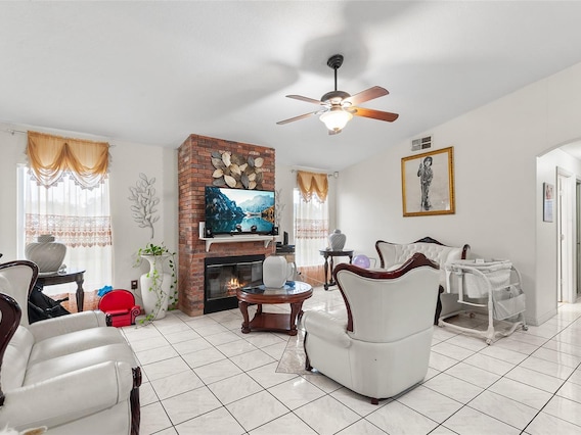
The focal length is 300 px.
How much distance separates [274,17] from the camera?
2.29 meters

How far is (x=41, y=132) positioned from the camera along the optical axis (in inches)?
146

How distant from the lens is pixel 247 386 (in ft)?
7.76

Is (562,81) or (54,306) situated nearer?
(54,306)

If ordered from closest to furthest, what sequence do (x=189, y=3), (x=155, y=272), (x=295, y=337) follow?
1. (x=189, y=3)
2. (x=295, y=337)
3. (x=155, y=272)

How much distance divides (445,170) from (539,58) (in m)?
1.71

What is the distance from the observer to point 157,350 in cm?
308

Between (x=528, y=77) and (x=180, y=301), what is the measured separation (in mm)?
5377

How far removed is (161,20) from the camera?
2250 mm

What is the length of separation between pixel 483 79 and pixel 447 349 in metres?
3.00

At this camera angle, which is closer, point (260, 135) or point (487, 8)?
point (487, 8)

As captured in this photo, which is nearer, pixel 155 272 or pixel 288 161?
pixel 155 272

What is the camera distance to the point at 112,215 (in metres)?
4.12

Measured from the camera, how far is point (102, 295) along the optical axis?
393 cm

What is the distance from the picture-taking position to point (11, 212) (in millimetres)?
3524

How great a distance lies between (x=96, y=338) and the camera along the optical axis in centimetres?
208

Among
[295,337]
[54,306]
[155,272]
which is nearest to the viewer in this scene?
[54,306]

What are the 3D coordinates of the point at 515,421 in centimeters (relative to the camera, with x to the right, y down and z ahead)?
(143, 130, 192)

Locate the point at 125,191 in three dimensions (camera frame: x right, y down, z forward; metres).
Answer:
(-2.30, -0.36, 4.26)

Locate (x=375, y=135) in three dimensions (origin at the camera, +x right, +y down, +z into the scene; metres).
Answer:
(1.36, -1.31, 4.82)

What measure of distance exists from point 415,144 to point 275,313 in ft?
11.4

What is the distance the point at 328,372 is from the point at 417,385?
2.31 feet

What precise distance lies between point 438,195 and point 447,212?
0.30 meters
